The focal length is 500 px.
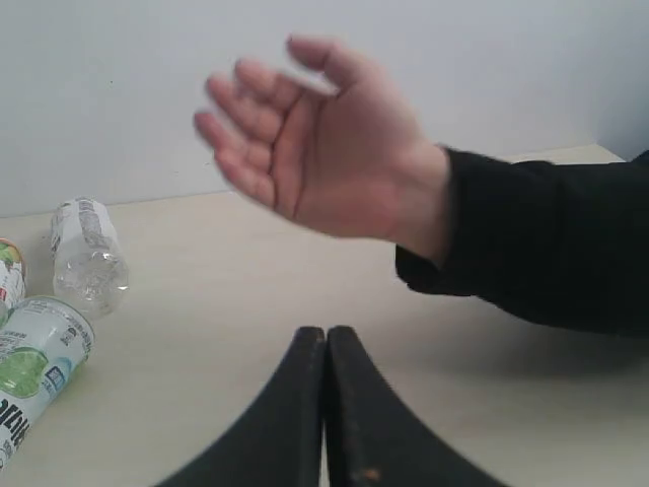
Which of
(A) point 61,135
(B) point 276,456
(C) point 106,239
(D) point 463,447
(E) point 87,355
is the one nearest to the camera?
(B) point 276,456

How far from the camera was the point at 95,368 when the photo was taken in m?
0.401

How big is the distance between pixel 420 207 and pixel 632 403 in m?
0.210

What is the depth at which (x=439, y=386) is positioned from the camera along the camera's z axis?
35.8 centimetres

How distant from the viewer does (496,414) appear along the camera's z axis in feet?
1.099

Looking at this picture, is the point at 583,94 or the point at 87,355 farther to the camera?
the point at 583,94

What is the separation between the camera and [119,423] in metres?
0.354

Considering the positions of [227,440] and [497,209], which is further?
[497,209]

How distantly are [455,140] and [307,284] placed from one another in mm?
325

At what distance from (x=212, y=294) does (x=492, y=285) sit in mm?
276

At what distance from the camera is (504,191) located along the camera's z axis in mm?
269

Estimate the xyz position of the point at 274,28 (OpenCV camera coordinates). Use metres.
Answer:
(-0.054, -0.217, 0.560)

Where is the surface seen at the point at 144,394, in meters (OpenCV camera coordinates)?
(-0.133, 0.127, 0.375)

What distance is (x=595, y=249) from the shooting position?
275mm

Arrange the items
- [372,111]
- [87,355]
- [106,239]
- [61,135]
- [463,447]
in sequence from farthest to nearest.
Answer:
[61,135]
[106,239]
[87,355]
[463,447]
[372,111]

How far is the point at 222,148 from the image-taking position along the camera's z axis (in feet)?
0.887

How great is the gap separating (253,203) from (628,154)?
0.544m

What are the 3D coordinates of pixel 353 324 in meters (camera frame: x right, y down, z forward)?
(0.025, 0.085, 0.420)

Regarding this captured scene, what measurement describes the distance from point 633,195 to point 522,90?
40.4cm

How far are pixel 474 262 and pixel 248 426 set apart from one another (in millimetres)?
220

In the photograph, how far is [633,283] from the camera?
0.277 meters

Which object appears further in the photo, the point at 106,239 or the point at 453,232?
the point at 106,239

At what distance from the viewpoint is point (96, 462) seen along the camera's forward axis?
329 mm
